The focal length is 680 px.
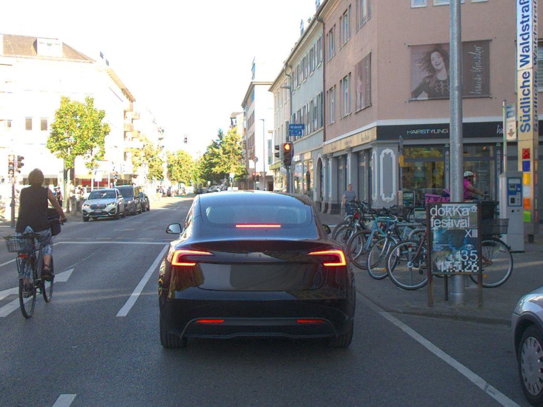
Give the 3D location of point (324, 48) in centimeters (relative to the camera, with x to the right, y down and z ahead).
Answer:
(307, -863, 3949)

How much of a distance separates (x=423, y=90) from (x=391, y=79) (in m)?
1.36

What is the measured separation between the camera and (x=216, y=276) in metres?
5.72

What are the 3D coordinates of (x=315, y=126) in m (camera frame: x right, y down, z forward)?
(2.73, -4.62, 42.84)

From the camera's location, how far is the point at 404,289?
10.1 metres

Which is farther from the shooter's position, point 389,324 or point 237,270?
point 389,324

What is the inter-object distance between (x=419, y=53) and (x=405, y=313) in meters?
20.2

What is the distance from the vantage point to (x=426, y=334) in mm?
7248

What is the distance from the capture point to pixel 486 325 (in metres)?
7.74

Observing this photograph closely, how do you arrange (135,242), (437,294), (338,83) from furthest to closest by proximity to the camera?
(338,83) → (135,242) → (437,294)

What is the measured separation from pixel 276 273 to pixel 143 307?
3.43 meters

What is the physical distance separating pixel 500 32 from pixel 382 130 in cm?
562

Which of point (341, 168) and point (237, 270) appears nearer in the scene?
point (237, 270)

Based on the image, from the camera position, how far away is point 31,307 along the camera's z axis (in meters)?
7.86

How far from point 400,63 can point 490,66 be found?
341cm

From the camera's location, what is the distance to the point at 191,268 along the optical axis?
226 inches

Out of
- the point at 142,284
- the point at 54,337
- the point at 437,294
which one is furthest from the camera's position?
the point at 142,284

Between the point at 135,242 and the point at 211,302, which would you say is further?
the point at 135,242

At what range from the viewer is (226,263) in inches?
227

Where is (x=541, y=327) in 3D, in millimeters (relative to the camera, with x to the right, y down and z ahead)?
(1949, 855, 5051)

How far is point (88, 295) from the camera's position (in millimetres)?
9477

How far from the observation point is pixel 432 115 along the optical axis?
27.1 meters

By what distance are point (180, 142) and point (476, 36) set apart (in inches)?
1619
